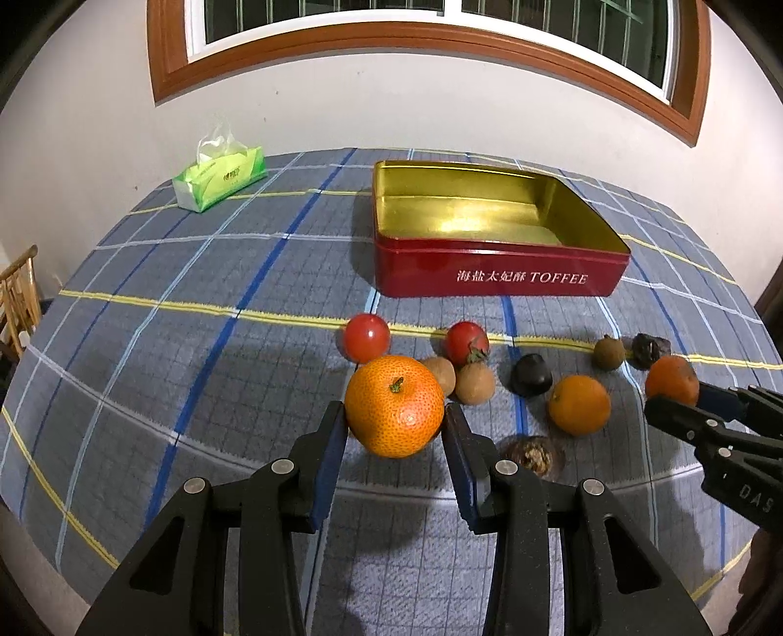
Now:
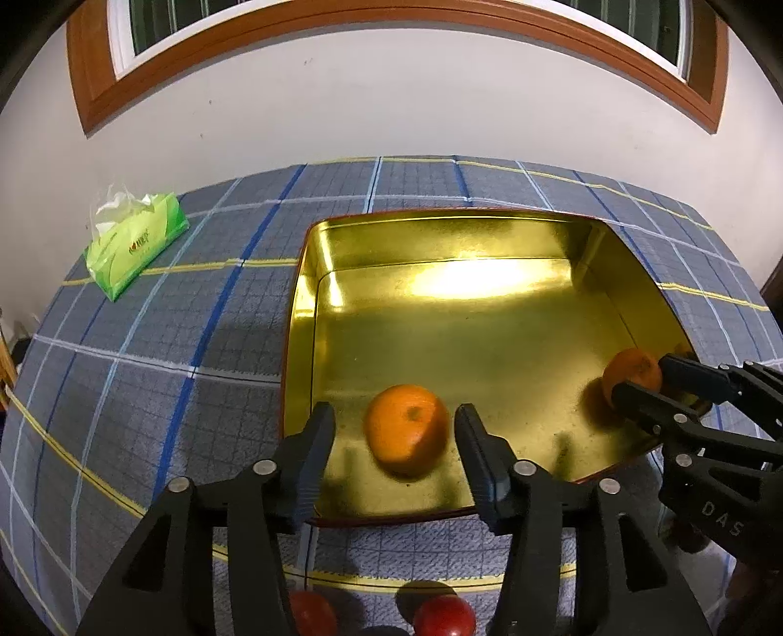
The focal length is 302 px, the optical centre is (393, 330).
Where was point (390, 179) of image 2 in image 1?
hidden
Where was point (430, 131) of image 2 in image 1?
[449, 135]
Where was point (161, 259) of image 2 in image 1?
[245, 191]
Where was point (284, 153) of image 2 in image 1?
[333, 142]
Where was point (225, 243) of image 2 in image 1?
[303, 183]
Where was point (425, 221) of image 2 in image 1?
[443, 170]
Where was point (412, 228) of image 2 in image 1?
[435, 174]
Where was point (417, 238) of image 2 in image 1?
[437, 181]
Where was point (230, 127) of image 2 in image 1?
[292, 115]
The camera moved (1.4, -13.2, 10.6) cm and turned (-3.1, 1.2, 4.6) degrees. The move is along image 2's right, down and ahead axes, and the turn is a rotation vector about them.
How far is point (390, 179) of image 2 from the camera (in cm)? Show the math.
Match in image 1: hidden, so can't triangulate
Depth by eye ≈ 32.6 cm
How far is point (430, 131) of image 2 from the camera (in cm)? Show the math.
Match in image 1: (449, 135)
Lens distortion: too large to triangulate
Depth by eye ≈ 44.3 cm
